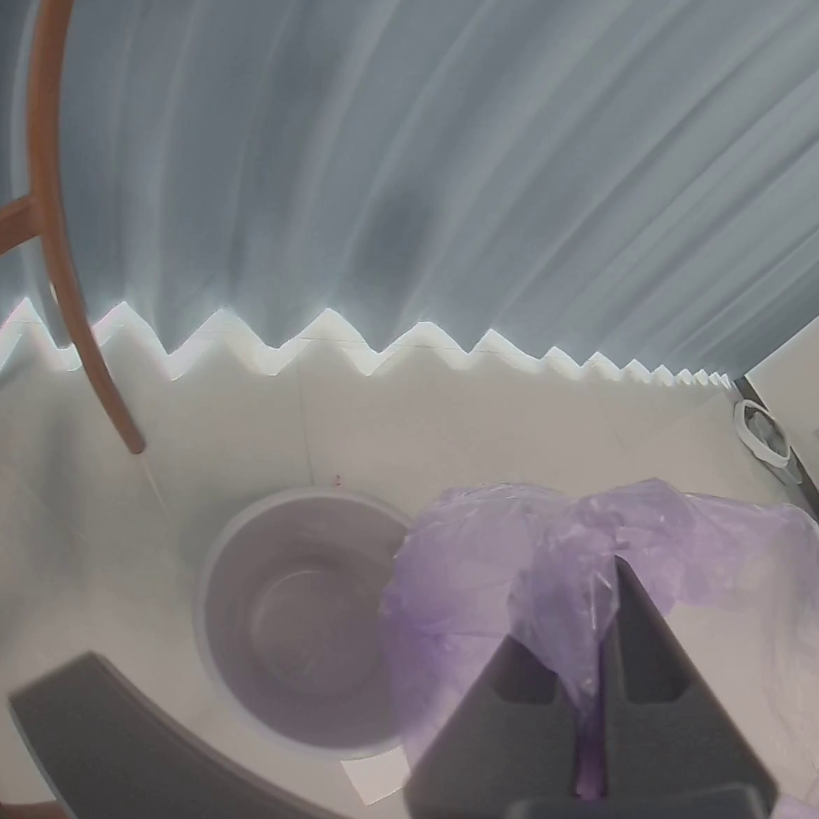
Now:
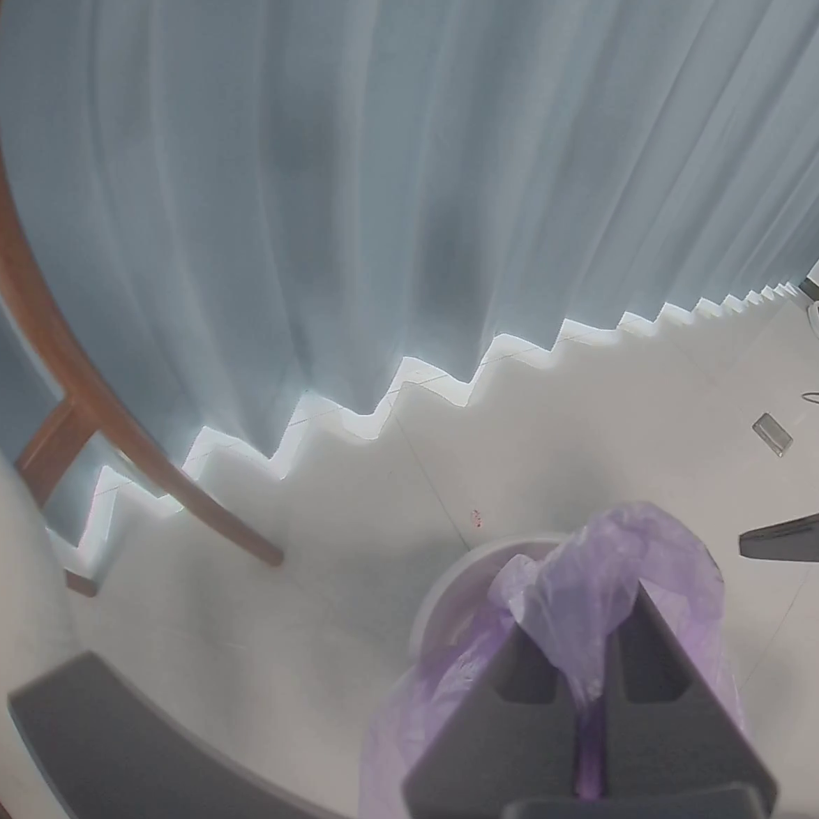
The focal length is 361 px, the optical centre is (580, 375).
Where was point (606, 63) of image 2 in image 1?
[601, 110]
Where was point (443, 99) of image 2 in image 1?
[441, 87]
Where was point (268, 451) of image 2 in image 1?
[169, 347]
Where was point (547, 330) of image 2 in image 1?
[470, 334]
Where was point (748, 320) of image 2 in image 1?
[675, 396]
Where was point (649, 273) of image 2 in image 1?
[587, 318]
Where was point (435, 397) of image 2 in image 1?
[343, 358]
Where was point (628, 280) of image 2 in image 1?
[563, 316]
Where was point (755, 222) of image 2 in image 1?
[703, 304]
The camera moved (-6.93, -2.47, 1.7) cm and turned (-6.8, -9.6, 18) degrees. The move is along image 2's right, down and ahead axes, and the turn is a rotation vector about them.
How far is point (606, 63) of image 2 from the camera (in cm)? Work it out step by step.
Match in image 1: (601, 110)
Lens distortion: too large to triangulate
Depth ≈ 42.6 cm
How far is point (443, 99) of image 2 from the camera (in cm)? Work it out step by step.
Match in image 1: (441, 87)
Lens distortion: too large to triangulate
Depth ≈ 34.5 cm
